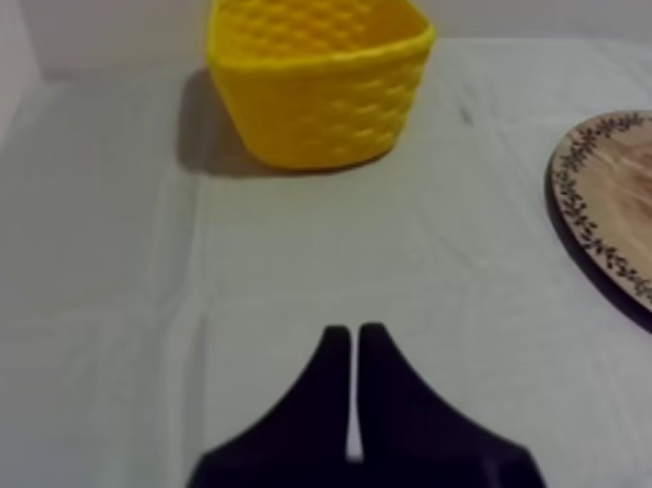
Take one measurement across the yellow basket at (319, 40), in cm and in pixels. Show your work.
Physical size ≈ 16.9 cm
Opposite edges: (213, 75), (422, 70)
Size in pixels = sqrt((422 - 213)^2 + (75 - 70)^2) = 209 px
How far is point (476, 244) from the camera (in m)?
0.395
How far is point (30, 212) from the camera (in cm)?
44.0
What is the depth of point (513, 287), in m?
0.362
